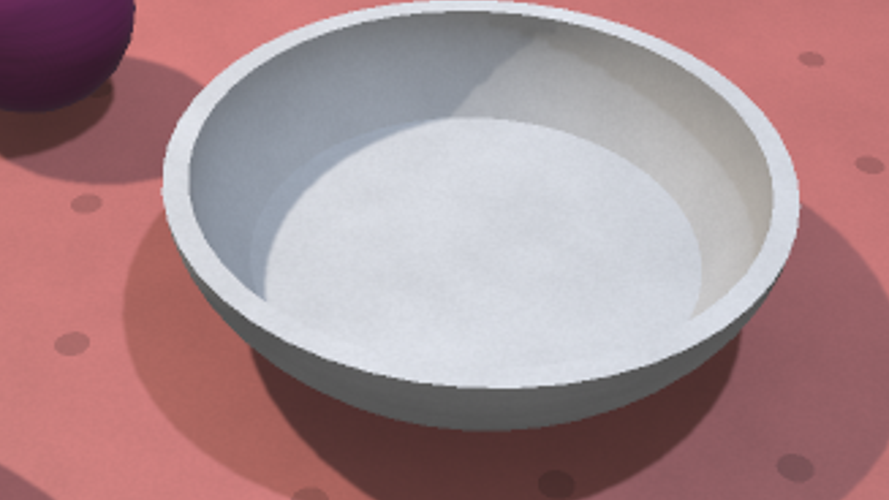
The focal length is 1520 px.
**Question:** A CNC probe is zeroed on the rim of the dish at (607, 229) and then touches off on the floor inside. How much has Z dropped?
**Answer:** 1.8 cm

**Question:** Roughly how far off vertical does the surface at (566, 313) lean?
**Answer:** 90°

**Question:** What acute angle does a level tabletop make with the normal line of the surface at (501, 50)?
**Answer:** 22°

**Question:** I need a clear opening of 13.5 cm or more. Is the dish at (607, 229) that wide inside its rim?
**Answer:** no

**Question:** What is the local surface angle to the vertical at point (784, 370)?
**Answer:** 90°

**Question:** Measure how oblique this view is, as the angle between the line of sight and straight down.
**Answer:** 50°

